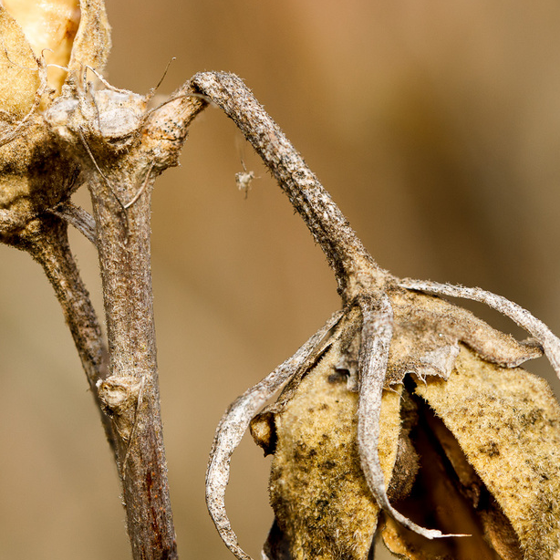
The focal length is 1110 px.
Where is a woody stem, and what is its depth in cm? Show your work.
Pixel: (294, 178)
Edge pixels: (213, 72), (370, 285)
Size in the image = sqrt((370 - 213)**2 + (285 - 72)**2) = 265 px
True size ~ 1.7 cm
Distance from the camera = focal length * true size / size in the image = 1110 * 1.7 / 265 = 7.1 cm
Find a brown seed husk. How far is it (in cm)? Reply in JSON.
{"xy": [328, 496], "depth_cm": 6.8}
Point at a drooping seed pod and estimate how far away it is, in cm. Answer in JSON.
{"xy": [428, 468], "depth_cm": 7.4}
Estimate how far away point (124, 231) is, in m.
0.07
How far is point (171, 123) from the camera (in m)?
0.07
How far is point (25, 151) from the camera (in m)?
0.07
